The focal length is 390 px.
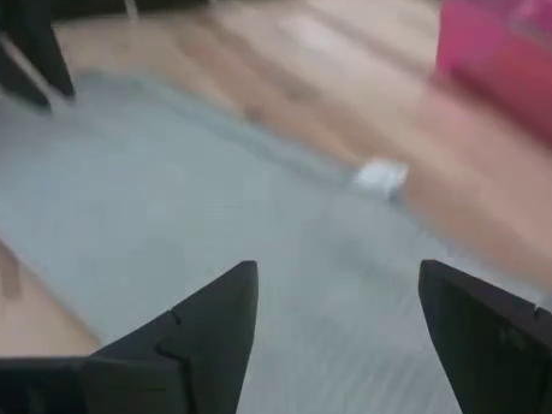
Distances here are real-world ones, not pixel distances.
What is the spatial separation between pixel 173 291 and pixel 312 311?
0.249ft

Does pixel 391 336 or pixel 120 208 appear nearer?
pixel 391 336

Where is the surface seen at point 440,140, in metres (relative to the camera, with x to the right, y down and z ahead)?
(0.138, -0.056, 0.318)

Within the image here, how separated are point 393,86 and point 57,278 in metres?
0.331

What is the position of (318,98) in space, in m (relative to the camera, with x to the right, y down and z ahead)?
(0.040, -0.103, 0.371)

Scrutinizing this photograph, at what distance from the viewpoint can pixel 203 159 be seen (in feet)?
0.995

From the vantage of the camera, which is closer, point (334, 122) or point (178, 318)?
point (178, 318)

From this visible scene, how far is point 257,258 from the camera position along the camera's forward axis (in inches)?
9.15

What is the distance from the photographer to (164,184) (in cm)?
28.3

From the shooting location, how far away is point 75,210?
0.265 m

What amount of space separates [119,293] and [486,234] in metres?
0.222

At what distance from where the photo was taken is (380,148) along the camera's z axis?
1.017 feet

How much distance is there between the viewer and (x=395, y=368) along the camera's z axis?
182mm

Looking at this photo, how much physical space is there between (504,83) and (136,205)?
0.311m

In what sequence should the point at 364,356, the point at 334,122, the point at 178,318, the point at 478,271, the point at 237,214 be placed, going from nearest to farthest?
1. the point at 178,318
2. the point at 364,356
3. the point at 478,271
4. the point at 237,214
5. the point at 334,122

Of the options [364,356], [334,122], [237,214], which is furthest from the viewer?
[334,122]

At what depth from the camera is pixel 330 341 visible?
0.193 metres

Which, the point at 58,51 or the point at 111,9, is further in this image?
the point at 111,9

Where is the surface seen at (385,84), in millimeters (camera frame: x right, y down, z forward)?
(111, -123, 388)

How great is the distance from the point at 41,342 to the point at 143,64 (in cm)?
31.6

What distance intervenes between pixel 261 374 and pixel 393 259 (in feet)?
0.332

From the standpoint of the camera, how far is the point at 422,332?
0.195m

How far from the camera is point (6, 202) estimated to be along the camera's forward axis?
27.2cm
